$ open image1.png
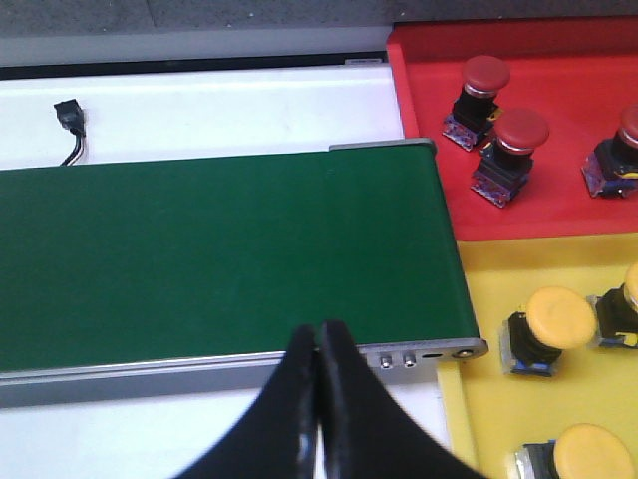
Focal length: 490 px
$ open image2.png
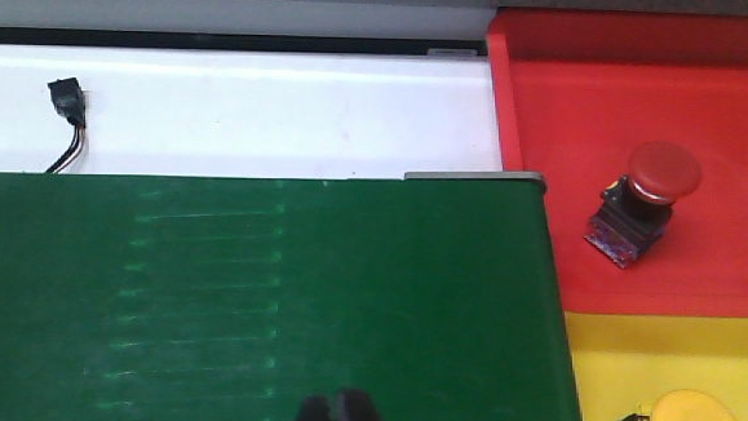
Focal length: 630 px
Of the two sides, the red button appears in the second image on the right.
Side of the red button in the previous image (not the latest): right.
